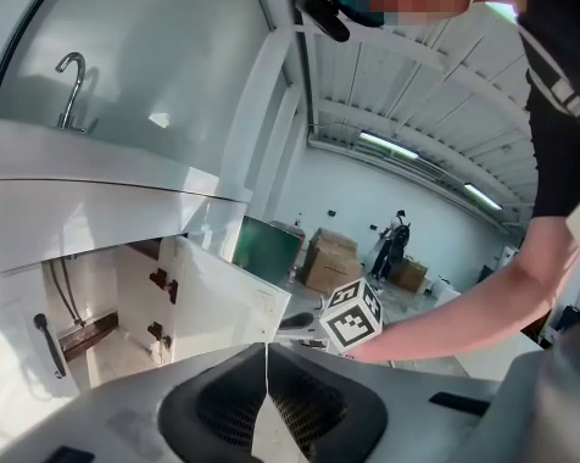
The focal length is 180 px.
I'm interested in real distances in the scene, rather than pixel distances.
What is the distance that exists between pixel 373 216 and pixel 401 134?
153.5 centimetres

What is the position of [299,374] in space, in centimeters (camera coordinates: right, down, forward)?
(0.6, 6.6, 7.1)

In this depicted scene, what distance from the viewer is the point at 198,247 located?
0.335 meters

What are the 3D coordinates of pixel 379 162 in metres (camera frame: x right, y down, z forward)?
(1.643, -1.269, 3.218)

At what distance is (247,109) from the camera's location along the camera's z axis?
4.280ft

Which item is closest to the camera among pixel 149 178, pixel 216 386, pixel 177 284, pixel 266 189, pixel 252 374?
pixel 216 386

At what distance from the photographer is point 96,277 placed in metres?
0.381

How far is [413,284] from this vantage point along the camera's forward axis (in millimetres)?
3094

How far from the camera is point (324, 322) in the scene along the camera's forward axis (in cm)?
24.0

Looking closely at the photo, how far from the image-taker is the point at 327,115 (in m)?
2.678

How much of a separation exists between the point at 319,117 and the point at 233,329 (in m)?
3.284

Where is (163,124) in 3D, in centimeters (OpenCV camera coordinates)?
(-55.5, -51.2, 67.6)

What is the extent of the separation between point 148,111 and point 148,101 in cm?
4.1

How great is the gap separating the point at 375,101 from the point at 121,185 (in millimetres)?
2885

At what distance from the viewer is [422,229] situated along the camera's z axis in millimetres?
3365

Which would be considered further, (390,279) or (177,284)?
(390,279)

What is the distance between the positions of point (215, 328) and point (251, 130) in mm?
1568

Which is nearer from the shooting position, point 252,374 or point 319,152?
point 252,374

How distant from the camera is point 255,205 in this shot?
215.3 cm

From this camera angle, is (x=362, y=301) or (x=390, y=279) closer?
(x=362, y=301)

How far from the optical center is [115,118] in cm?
44.5

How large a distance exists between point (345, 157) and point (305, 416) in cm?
381.5

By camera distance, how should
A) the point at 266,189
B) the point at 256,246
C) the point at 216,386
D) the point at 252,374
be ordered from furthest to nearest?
the point at 266,189, the point at 256,246, the point at 252,374, the point at 216,386
